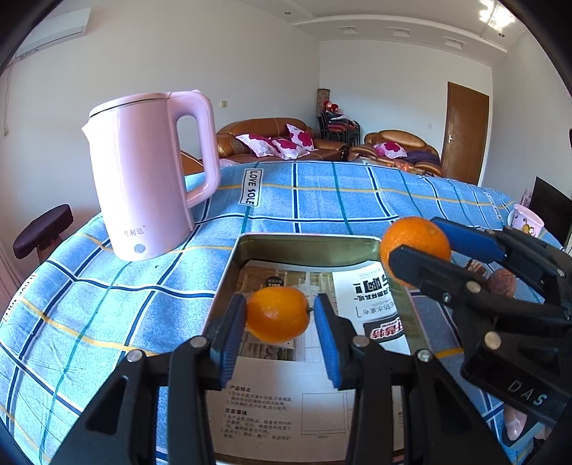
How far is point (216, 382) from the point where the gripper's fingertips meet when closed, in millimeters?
71

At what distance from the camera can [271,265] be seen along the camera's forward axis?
23.9 cm

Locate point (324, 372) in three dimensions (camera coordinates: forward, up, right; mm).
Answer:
(141, -96, 33)

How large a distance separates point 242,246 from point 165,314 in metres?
0.104

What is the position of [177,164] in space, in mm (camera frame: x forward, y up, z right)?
(261, 109, -139)

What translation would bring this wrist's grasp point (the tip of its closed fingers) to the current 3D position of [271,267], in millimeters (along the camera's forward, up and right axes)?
(107, 10, -8)

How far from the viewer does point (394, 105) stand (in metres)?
3.031

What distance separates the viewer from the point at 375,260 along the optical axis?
0.220 meters

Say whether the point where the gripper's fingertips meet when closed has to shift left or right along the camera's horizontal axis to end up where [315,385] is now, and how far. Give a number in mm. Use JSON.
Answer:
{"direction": "right", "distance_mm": 26}

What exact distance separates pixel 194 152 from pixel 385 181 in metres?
2.335

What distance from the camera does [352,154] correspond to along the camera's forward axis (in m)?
3.057

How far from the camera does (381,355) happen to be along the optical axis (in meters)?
0.067

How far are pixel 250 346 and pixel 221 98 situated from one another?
2.823 meters

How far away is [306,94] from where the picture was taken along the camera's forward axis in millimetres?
3373

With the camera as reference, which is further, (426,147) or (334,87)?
(334,87)

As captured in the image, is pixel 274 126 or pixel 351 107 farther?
pixel 351 107

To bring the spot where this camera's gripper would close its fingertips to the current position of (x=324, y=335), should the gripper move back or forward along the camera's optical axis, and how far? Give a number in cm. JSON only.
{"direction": "back", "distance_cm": 3.9}

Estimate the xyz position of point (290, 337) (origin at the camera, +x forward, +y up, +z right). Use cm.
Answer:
(11.7, -5.3, 0.6)

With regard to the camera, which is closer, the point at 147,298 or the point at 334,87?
the point at 147,298

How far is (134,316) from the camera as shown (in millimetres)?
168

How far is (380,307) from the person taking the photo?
7.24 inches

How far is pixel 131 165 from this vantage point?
0.680ft

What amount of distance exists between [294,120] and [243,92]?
0.971 metres

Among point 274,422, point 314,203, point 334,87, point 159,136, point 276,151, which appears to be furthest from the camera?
point 334,87

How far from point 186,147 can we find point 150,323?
2.406 m

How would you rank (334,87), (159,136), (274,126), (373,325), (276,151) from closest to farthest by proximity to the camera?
1. (373,325)
2. (159,136)
3. (276,151)
4. (274,126)
5. (334,87)

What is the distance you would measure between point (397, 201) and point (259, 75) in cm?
316.6
